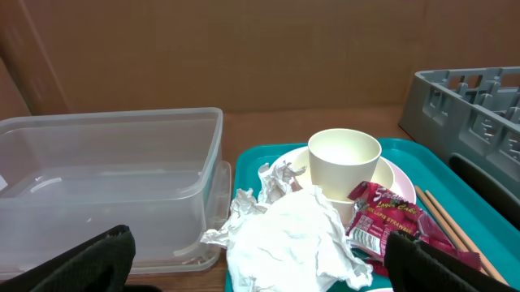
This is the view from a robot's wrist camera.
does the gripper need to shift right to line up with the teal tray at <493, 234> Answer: yes
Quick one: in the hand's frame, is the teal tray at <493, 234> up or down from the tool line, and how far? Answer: 140 mm down
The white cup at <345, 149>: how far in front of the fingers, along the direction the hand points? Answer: approximately 201 mm
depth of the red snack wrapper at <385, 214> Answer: approximately 258 mm
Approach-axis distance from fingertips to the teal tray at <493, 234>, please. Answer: approximately 144 mm
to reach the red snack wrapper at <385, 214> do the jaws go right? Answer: yes
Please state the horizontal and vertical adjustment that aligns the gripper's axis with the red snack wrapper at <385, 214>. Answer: 123 mm right and 102 mm down
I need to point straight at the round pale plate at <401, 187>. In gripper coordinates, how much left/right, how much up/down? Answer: 180 mm right and 122 mm down
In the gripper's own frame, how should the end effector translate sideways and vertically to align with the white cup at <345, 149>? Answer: 98 mm right and 65 mm down
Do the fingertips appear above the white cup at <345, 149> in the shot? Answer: no
